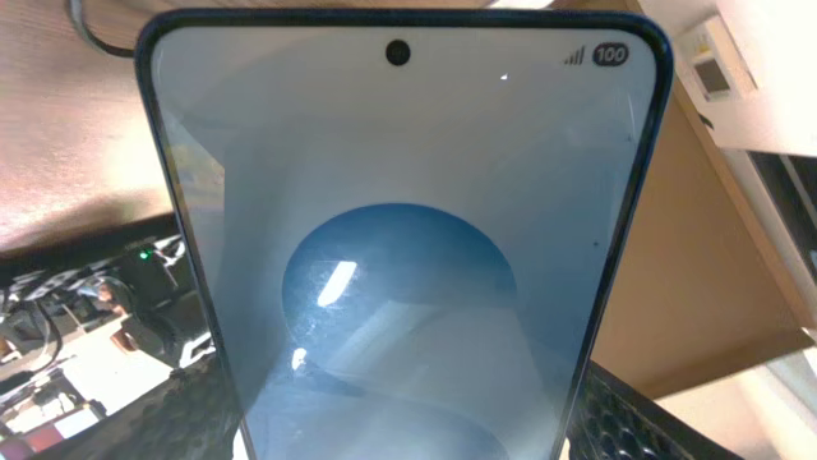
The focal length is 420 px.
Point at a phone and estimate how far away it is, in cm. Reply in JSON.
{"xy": [404, 148], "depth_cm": 6.4}
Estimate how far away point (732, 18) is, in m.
0.54
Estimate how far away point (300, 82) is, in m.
0.06
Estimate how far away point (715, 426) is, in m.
2.07
